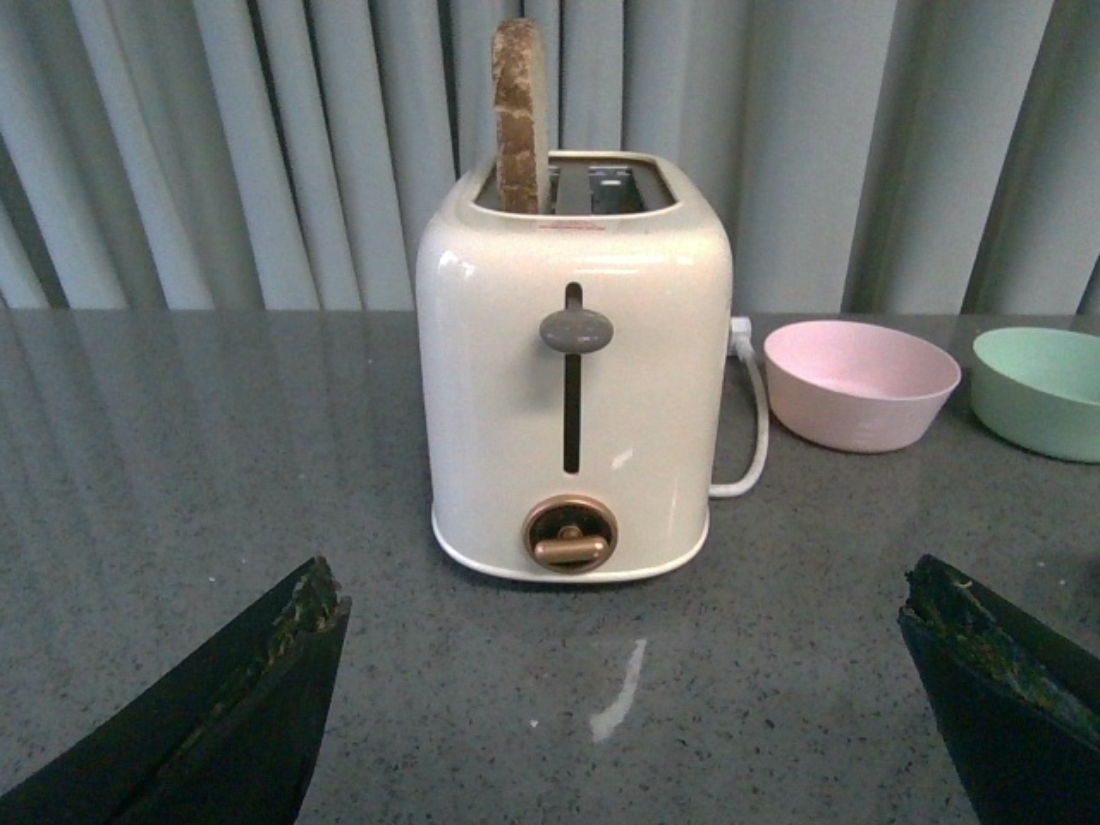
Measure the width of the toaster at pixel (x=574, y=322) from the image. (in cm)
11.8 centimeters
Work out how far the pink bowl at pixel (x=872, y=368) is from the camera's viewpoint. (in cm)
47.9 centimeters
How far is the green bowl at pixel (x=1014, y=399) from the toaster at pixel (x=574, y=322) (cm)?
33.3 centimeters
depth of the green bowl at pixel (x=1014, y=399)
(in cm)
41.1 centimeters
